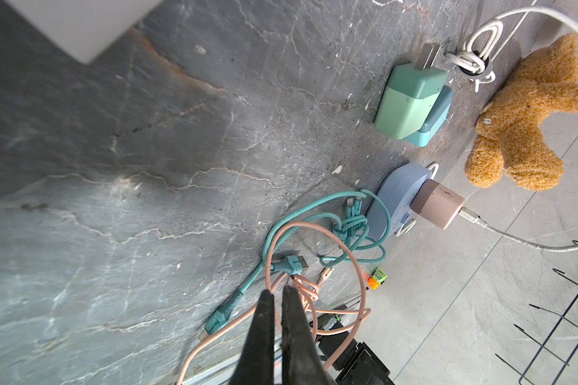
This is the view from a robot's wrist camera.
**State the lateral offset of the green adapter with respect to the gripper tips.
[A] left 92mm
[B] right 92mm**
B

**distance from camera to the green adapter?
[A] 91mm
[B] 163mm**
B

